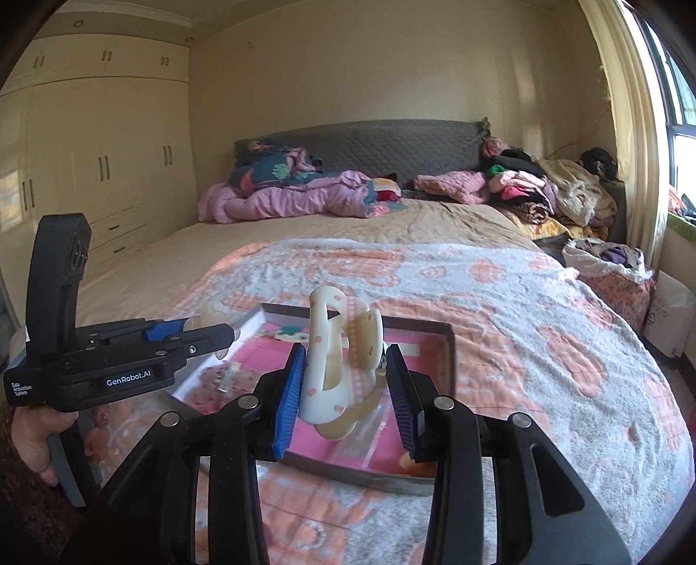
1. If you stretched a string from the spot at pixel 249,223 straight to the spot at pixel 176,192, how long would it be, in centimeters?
Around 163.7cm, point to point.
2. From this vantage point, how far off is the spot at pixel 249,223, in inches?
The depth is 54.9in.
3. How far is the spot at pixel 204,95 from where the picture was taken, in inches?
I'd estimate 80.1in.
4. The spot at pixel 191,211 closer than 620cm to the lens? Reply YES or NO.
YES
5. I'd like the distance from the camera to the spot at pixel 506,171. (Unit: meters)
1.300m or so.
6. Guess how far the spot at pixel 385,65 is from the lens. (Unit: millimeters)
It's roughly 1647mm from the lens.
